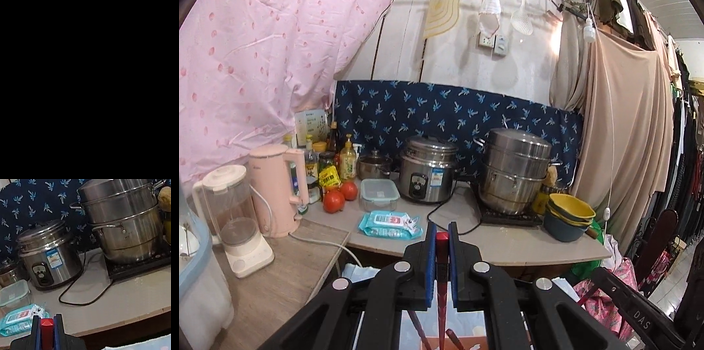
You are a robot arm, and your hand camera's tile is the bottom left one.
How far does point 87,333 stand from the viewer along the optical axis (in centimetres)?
54.7

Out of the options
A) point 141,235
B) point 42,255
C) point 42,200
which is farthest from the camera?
point 42,200

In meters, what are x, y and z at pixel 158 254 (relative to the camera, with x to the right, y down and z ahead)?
(0.275, -0.037, 0.715)

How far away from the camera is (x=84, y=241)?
111.4 centimetres

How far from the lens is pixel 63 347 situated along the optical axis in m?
0.086

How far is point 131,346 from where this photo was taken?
18.53 inches

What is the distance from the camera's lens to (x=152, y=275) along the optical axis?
695mm

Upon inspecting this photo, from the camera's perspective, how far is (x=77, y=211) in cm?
101.3

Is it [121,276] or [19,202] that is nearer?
[121,276]

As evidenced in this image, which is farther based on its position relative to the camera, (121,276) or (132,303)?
(121,276)

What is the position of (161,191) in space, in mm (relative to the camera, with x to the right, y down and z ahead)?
(322, -297, 754)

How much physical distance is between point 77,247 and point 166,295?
2.146 ft

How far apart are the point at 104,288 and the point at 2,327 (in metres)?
0.386

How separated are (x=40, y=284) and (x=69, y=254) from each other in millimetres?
178

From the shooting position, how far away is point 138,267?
2.312 ft

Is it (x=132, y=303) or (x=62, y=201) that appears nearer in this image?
(x=132, y=303)

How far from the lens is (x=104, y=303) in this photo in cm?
64.1

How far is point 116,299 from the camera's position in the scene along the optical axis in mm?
638

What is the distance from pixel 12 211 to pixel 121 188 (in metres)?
0.642

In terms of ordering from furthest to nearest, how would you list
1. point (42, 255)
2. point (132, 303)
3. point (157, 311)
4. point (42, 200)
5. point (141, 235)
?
1. point (42, 200)
2. point (42, 255)
3. point (141, 235)
4. point (132, 303)
5. point (157, 311)

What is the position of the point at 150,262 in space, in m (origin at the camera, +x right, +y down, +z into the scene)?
(0.234, -0.007, 0.698)

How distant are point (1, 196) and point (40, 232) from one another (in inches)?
15.90

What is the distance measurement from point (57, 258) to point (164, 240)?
0.449 m
